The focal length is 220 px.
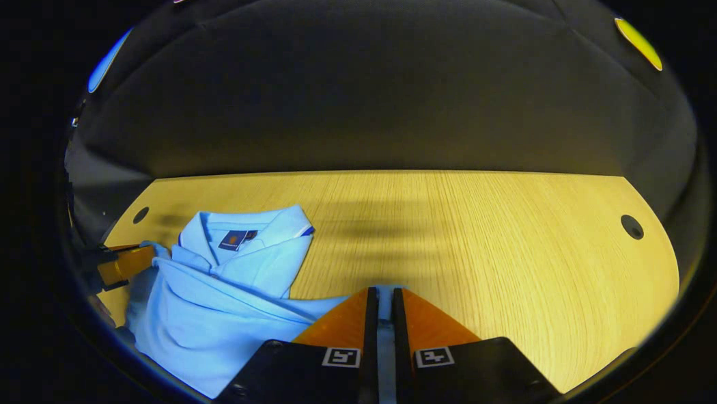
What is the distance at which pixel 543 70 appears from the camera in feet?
0.343

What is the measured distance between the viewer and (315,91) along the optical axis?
0.181m

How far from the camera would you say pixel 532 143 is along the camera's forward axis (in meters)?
0.185

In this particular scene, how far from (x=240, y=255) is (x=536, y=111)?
34.0 centimetres

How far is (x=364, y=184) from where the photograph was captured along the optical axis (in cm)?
24.6

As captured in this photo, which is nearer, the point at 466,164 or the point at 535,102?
the point at 535,102

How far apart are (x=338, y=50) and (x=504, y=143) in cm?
20.4

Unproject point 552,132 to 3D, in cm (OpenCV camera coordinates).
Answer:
(21.8, -8.8, 16.3)

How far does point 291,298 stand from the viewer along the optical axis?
6.29 inches

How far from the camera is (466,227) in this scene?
18.0 centimetres

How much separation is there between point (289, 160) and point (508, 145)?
0.890ft

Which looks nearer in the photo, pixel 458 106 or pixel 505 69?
pixel 505 69

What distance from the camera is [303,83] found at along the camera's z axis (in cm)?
17.4

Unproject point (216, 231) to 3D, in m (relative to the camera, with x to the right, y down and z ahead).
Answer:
(-0.174, 0.042, 0.225)

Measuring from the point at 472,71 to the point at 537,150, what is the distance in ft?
0.481

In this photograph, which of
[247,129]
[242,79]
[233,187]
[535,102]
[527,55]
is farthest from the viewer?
[233,187]

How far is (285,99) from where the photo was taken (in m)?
0.191
